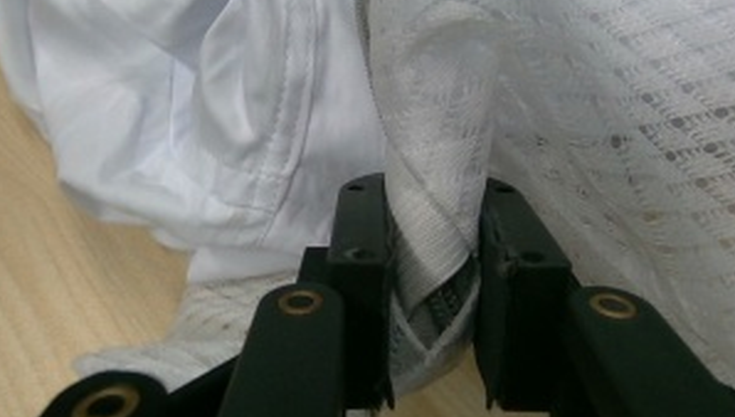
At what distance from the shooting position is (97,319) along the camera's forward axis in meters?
0.16

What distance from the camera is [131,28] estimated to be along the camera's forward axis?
0.16 meters

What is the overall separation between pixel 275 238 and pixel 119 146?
5.6 cm

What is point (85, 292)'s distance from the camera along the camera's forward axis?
6.35 inches

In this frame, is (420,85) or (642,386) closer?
(642,386)

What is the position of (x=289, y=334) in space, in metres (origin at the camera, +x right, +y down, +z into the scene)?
(-0.009, 0.015, 0.063)

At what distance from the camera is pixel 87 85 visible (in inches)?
6.52

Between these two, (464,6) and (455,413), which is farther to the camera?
(455,413)

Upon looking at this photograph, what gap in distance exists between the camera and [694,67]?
0.10 meters

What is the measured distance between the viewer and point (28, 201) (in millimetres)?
176

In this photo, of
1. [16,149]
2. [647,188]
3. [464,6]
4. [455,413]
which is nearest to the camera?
[464,6]

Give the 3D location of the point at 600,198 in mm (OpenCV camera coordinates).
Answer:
(50, -2, 115)

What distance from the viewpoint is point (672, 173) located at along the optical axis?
10.9cm

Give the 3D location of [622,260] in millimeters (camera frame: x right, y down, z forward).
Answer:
(56, 11, 118)

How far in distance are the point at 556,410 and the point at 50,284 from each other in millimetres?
151

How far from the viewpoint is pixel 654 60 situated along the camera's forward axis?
0.10 m

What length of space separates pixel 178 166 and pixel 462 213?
0.326 ft

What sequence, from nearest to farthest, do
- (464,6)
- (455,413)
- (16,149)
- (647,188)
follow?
(464,6) → (647,188) → (455,413) → (16,149)

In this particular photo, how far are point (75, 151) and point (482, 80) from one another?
130 mm

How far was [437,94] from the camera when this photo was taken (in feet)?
0.28

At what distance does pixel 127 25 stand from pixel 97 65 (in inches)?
0.64

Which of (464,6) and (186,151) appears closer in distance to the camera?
(464,6)
